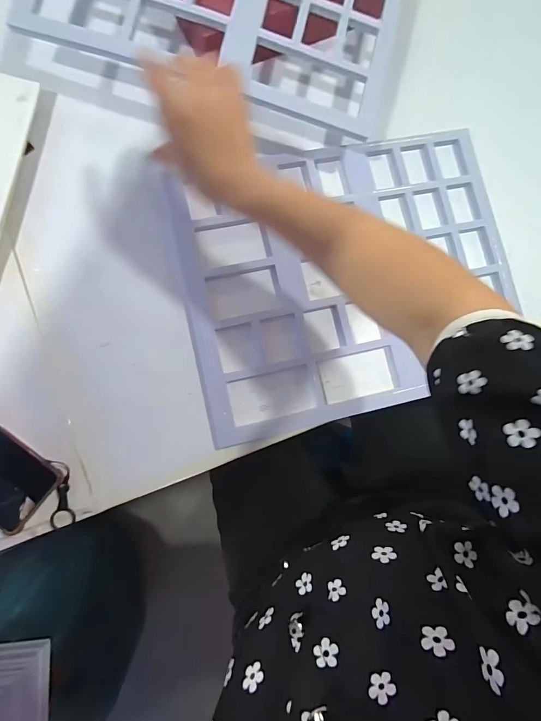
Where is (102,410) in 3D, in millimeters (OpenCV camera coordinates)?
(-196, 58, 398)

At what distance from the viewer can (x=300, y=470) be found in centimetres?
48.7

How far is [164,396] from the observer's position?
16.14 inches

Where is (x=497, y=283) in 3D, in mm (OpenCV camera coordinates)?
(308, -104, 466)

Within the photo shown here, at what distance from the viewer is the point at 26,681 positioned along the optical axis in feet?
1.563

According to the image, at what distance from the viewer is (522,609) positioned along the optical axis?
16.5 centimetres

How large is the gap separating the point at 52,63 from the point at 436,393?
606 millimetres

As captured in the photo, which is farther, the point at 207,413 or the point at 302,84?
the point at 302,84

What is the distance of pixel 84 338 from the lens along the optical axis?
1.320 feet

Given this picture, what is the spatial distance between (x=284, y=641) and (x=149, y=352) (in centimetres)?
30.8

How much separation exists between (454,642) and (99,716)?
2.967 ft

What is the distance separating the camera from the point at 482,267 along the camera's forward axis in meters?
0.476

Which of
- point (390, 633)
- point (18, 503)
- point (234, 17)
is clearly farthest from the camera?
point (234, 17)

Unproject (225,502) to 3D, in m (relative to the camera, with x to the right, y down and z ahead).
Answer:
(-0.063, 0.197, 0.476)

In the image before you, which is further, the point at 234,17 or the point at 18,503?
the point at 234,17

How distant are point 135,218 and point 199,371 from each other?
0.678 feet

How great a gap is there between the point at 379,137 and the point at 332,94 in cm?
8.9

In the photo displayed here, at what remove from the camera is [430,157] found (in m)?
0.482

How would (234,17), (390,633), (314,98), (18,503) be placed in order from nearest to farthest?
(390,633), (18,503), (234,17), (314,98)

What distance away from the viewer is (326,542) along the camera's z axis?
282 millimetres

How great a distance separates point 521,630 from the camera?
6.25 inches

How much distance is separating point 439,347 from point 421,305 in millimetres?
44

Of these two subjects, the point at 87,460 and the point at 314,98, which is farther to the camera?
the point at 314,98
